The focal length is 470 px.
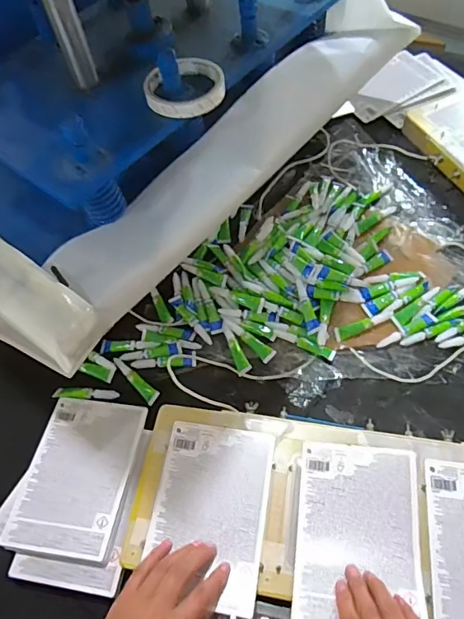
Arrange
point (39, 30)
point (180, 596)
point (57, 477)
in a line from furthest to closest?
point (39, 30) > point (57, 477) > point (180, 596)

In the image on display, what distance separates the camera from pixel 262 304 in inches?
24.59

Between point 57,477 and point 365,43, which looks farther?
point 365,43

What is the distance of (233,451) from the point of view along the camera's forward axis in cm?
50.9

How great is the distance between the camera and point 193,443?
514mm

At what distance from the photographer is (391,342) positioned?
1.940 ft

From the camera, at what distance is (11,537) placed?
0.493 m

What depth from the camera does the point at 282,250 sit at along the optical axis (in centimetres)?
65.9

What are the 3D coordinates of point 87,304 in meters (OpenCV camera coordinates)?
(-0.148, -0.006, 0.478)

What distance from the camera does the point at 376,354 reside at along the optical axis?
1.930ft

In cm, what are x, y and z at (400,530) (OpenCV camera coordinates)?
(16.3, 21.3, 45.0)

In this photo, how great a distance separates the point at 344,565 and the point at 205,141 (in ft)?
1.555

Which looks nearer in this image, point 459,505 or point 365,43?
point 459,505

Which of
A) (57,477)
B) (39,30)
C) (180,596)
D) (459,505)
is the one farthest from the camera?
(39,30)

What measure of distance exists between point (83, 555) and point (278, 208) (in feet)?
1.714

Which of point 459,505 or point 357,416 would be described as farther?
point 357,416

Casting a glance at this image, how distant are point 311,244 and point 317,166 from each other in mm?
185

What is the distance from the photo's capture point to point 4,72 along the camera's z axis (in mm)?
653

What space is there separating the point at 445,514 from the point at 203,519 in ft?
0.784

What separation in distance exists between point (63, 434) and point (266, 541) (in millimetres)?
268

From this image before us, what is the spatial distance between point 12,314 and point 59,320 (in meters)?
0.048

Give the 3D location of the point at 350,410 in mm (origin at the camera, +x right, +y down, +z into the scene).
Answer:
(143, 121, 559)

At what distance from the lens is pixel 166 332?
625 millimetres
